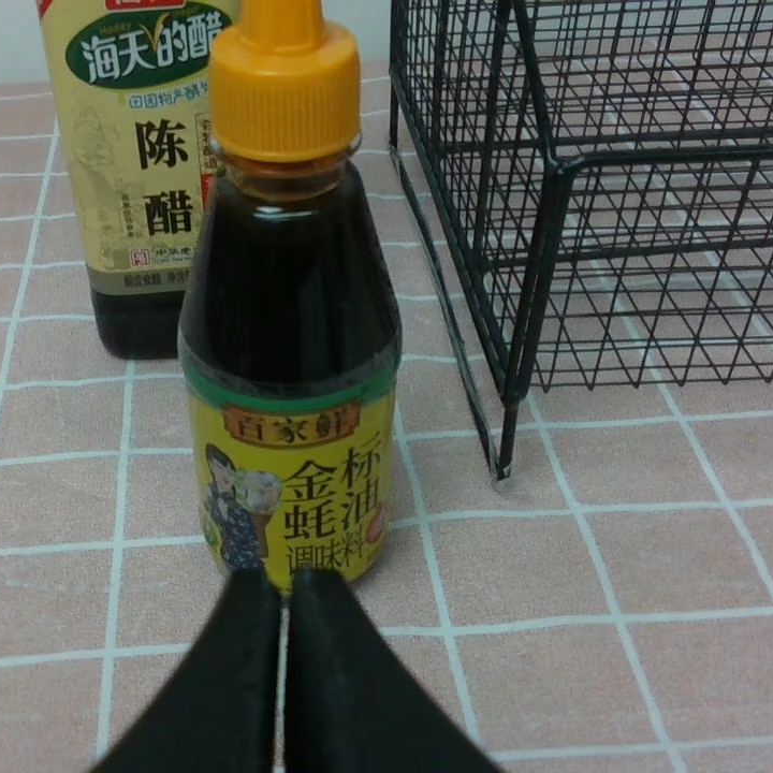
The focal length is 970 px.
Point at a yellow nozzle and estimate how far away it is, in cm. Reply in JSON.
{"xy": [286, 57], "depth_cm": 19.7}
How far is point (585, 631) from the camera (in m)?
0.286
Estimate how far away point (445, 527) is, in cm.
31.6
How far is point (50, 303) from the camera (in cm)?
41.2
